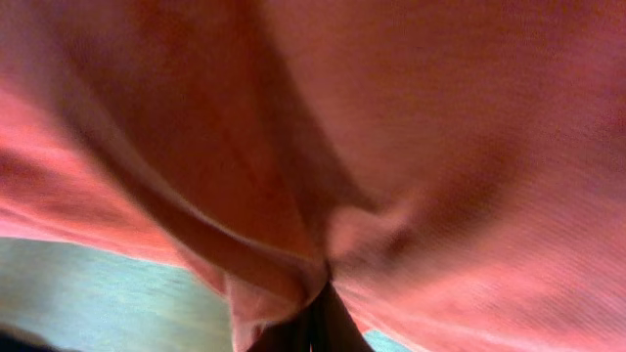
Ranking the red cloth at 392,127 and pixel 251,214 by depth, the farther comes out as pixel 251,214.
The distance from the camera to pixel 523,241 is 8.2 cm.
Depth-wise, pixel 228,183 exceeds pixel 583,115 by 3.2 cm.
